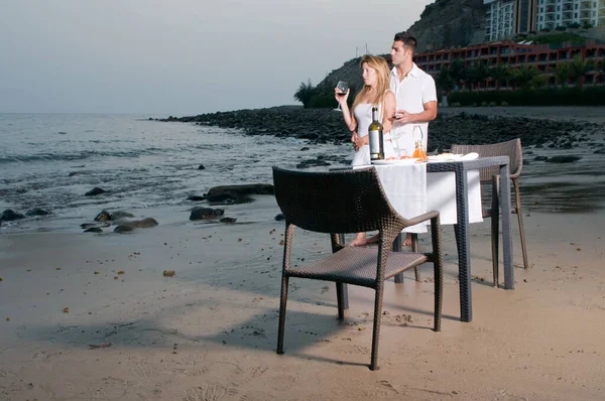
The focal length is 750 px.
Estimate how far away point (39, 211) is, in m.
10.97
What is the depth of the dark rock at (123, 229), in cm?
813.3
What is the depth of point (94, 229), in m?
8.32
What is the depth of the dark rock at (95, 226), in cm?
912.5
